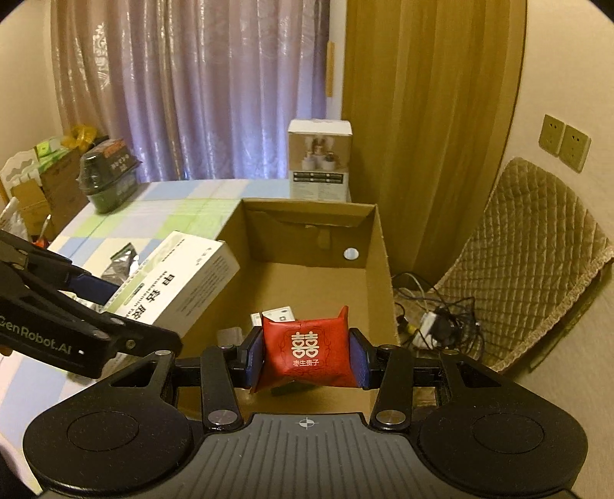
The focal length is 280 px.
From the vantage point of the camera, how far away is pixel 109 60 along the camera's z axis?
1064 mm

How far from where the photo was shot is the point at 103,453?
3.7cm

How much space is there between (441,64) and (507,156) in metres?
0.332

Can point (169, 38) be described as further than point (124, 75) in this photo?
No

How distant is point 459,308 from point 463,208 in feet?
1.028

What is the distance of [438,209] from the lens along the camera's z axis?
80.9cm

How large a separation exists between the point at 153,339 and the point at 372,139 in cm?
70.8

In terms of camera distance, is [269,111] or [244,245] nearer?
[244,245]

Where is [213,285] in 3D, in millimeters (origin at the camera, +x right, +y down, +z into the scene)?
(-58, 12, 175)

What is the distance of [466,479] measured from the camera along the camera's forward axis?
0.035 meters

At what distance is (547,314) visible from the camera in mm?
422

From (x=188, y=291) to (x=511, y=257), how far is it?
704mm

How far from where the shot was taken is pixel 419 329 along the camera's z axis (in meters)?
0.697

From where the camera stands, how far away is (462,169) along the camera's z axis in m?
0.715

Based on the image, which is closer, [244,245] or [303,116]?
[244,245]

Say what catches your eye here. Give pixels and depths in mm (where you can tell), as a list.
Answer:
- cardboard box [378,261]
- red sachet [305,347]: 130 mm
- small white packet [274,314]
- quilted chair [537,253]: 480 mm
- tablet box [177,284]: 162 mm
- dark tub [109,174]: 597 mm

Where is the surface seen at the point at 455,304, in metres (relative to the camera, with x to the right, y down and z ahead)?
(0.447, 0.113, 0.775)

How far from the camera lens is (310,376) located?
0.126 m
